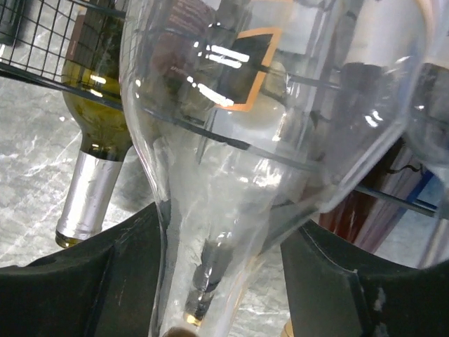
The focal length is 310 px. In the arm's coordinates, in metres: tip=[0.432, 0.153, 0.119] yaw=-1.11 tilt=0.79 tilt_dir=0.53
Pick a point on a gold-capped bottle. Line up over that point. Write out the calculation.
Gold-capped bottle: pixel (91, 66)
Spot straight below the gripper: (236, 178)
Error right in the picture ≈ -0.078 m
Error up in the picture ≈ 0.074 m
Picture right, in the arm's axes = (cos(yaw), sin(yaw)) = (cos(-1.11), sin(-1.11)) = (0.445, -0.896)
Picture up, in the arm's axes = (-sin(yaw), cos(yaw)) = (0.896, 0.445)
Move = error right × picture right + error up × picture up = -0.078 × (0.445, -0.896) + 0.074 × (0.896, 0.445) = (0.032, 0.103) m
Target = tip + move = (0.432, 0.153) + (0.032, 0.103) = (0.464, 0.256) m
Length of the move = √(0.032² + 0.103²) = 0.108 m
Already lined up (within 0.02 m)? 0.108 ≥ 0.02, so no
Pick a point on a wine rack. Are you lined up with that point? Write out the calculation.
Wine rack: pixel (23, 59)
Spot straight below the gripper: (236, 178)
Error right in the picture ≈ -0.180 m
Error up in the picture ≈ 0.101 m
Picture right, in the arm's axes = (cos(yaw), sin(yaw)) = (cos(-1.11), sin(-1.11)) = (0.445, -0.896)
Picture up, in the arm's axes = (-sin(yaw), cos(yaw)) = (0.896, 0.445)
Move = error right × picture right + error up × picture up = -0.180 × (0.445, -0.896) + 0.101 × (0.896, 0.445) = (0.010, 0.206) m
Target = tip + move = (0.432, 0.153) + (0.010, 0.206) = (0.442, 0.359) m
Length of the move = √(0.010² + 0.206²) = 0.206 m
Lined up (within 0.02 m)? 0.206 ≥ 0.02, so no
